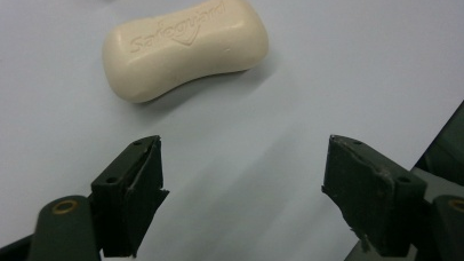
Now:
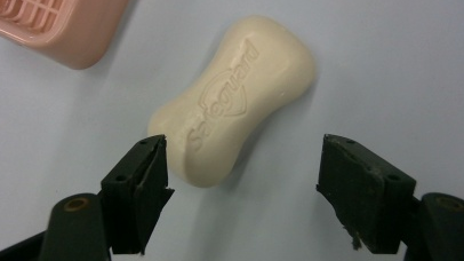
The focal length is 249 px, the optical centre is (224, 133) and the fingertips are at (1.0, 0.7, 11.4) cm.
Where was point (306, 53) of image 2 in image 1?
[261, 28]
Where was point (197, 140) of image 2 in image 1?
[138, 45]
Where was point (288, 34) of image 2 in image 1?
[251, 9]
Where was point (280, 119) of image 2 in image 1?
[216, 90]
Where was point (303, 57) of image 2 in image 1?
[256, 29]
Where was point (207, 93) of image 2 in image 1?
[169, 19]
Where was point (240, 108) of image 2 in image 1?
[187, 39]
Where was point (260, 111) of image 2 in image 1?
[203, 52]
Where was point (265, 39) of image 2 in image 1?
[235, 5]
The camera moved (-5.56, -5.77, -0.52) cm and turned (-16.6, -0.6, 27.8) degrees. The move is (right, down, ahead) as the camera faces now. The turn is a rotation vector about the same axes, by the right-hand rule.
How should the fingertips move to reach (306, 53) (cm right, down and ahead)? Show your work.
Same point in image 1: (261, 28)
Lens distortion: small
Corrected for the turn = (261, 28) rotated by (16.6, 0.6, -27.8) degrees = (188, -77)
Disparity in y = -77 - 53 = -130 px
Pixels from centre = -77 - 133 = -210 px
Depth = (focal length * move down - pixels from centre * move ahead) / disparity = (249 * (-5.77) - (-210) * (-0.52)) / (-130) = (-1436.73 - 109.2) / (-130) = -1545.93 / (-130) = 11.9 cm
Right of the camera = (x - centre x) * depth / focal length = (306 - 224) * 11.9 / 249 = 3.9 cm
Down from the camera = (y - centre y) * depth / focal length = (53 - 133) * 11.9 / 249 = -3.8 cm
From the fingertips = (right, down, depth) - fingertips = (3.9, -3.8, 11.9) - (1.0, 0.7, 11.4) = (2.9, -4.5, 0.5) cm
Between the fingers? no
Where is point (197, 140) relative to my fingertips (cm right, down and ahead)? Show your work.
Same point in image 1: (138, 45)
Lens distortion: small
Corrected for the turn = (138, 45) rotated by (16.6, 0.6, -27.8) degrees = (76, 16)
Disparity in y = 16 - 140 = -124 px
Pixels from centre = 16 - 133 = -117 px
Depth = (focal length * move down - pixels from centre * move ahead) / disparity = (249 * (-5.77) - (-117) * (-0.52)) / (-124) = (-1436.73 - 60.84) / (-124) = -1497.57 / (-124) = 12.1 cm
Right of the camera = (x - centre x) * depth / focal length = (197 - 224) * 12.1 / 249 = -1.3 cm
Down from the camera = (y - centre y) * depth / focal length = (140 - 133) * 12.1 / 249 = 0.3 cm
From the fingertips = (right, down, depth) - fingertips = (-1.3, 0.3, 12.1) - (1.0, 0.7, 11.4) = (-2.3, -0.4, 0.7) cm
Between the fingers? maybe
